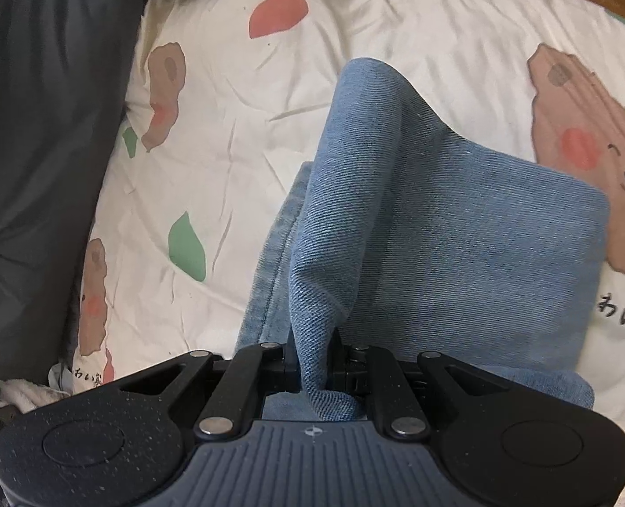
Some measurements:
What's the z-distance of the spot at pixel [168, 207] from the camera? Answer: Approximately 36.4cm.
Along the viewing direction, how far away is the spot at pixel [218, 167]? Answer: Approximately 33.6cm.
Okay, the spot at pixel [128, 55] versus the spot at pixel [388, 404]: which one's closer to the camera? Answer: The spot at pixel [388, 404].
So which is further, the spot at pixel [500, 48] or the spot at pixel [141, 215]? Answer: The spot at pixel [141, 215].
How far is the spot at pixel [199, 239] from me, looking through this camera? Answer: Approximately 33.9cm.
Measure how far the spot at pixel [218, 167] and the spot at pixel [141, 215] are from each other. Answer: Approximately 13.7cm.
